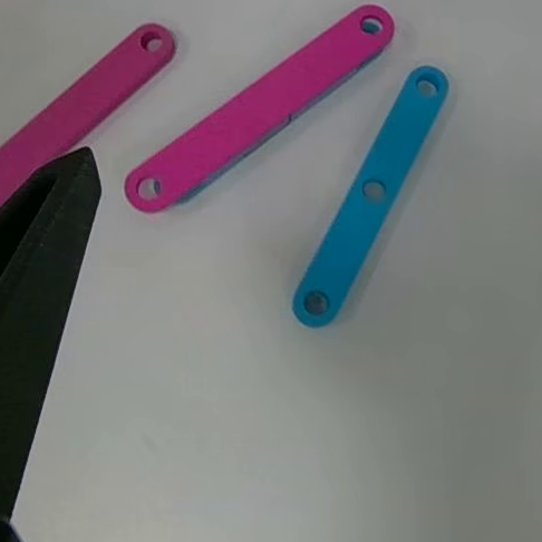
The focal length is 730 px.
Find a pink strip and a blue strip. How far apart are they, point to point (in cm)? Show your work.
Pink strip: pixel (138, 57), depth ≈ 30.0 cm
Blue strip: pixel (351, 235), depth ≈ 28.2 cm
Gap in the image plane ≈ 11.4 cm
Depth gap = 30.0 - 28.2 = 1.8 cm
Straight-line distance = √(gap in the image plane² + depth gap²) = √(11.4² + 1.8²) = 11.5 cm
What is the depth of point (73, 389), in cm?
27.1
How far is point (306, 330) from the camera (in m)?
0.280
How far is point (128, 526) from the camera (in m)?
0.259
